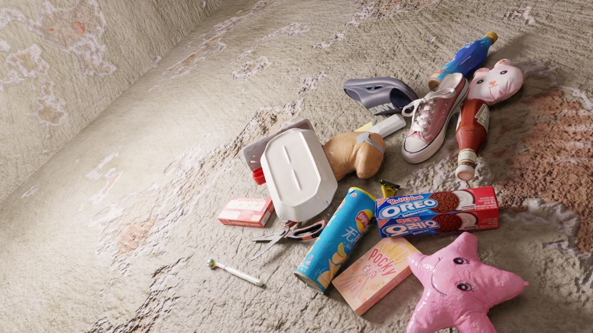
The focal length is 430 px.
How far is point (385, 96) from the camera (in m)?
1.071
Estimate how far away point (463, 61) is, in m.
1.030
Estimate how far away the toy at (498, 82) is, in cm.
97.4
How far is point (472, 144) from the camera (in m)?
0.844
